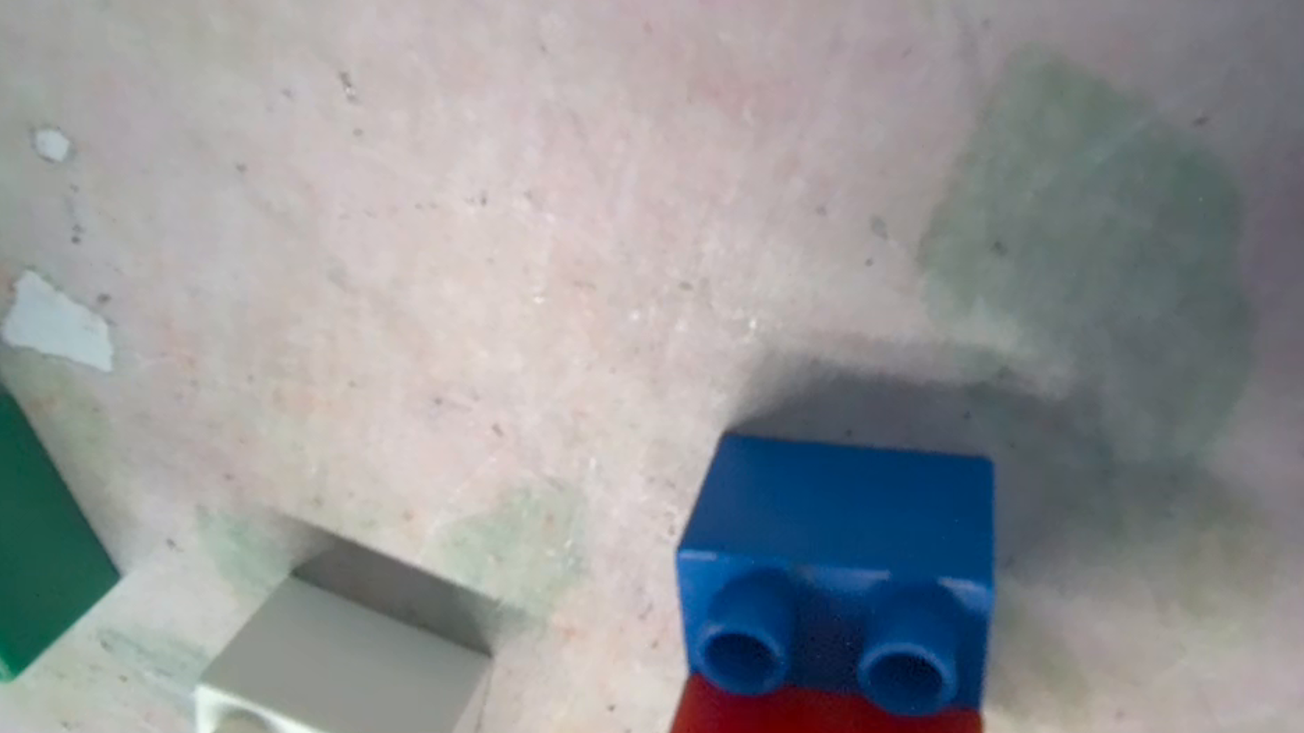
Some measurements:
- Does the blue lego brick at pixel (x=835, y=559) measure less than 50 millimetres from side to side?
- Yep.
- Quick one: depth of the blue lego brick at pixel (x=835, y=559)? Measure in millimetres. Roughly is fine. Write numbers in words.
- Ninety-one millimetres.
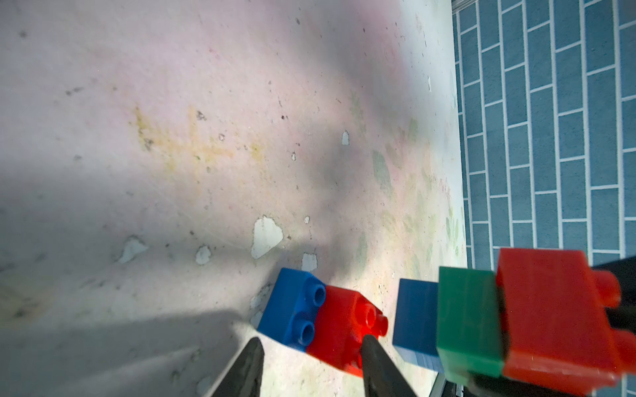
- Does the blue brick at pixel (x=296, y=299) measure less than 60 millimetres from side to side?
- Yep.
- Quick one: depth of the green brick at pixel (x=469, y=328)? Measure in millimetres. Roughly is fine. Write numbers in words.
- Eighty-two millimetres.
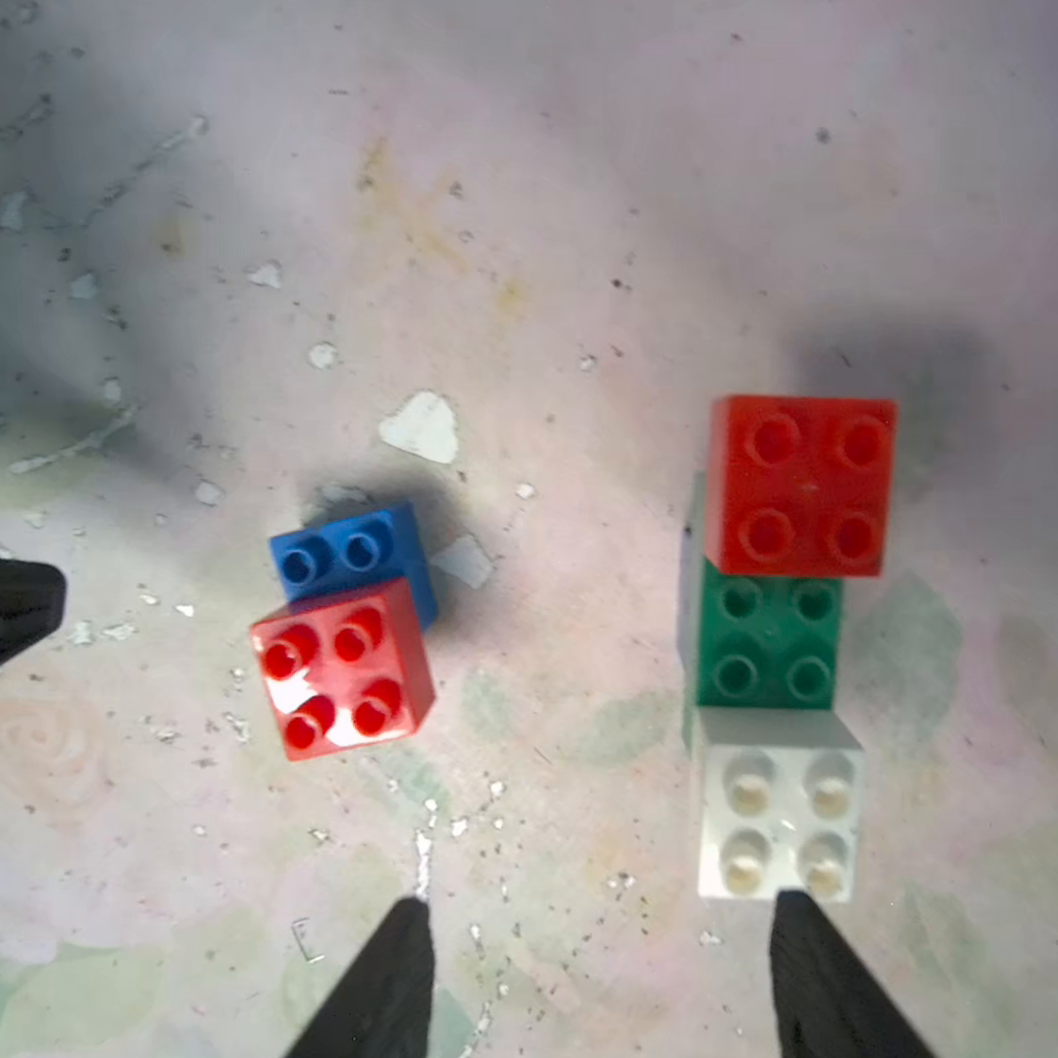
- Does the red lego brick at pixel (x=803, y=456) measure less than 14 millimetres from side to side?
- Nope.
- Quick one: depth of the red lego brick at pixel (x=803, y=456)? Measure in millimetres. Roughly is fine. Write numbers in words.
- One hundred twenty-seven millimetres.
